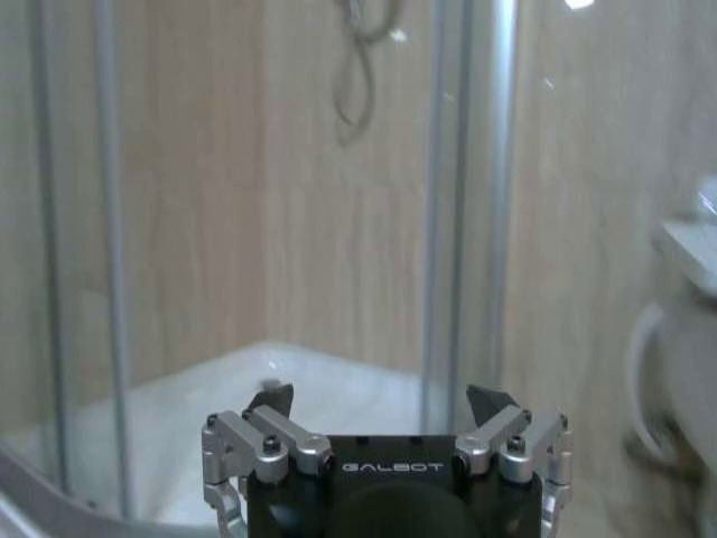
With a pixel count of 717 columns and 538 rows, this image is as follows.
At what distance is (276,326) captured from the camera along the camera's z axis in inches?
45.46
